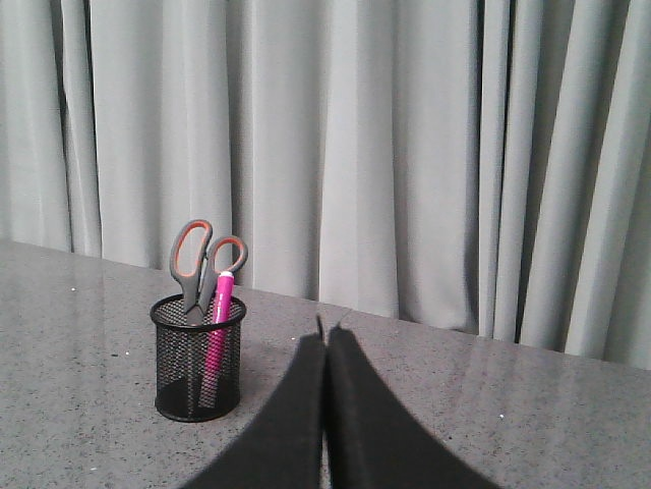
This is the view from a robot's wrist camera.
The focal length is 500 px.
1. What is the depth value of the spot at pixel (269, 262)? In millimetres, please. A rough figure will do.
around 803 millimetres
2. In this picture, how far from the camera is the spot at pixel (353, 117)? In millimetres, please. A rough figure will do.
around 702 millimetres
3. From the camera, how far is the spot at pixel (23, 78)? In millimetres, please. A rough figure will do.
around 893 millimetres
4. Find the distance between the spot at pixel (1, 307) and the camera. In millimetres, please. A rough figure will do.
around 686 millimetres
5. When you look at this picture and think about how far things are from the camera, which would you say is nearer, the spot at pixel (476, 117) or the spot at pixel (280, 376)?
the spot at pixel (280, 376)
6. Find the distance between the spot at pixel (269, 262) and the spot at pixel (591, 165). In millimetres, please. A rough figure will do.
around 482 millimetres
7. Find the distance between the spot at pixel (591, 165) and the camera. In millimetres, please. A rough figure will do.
around 651 millimetres
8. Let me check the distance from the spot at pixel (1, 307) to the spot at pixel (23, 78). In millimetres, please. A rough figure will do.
around 439 millimetres
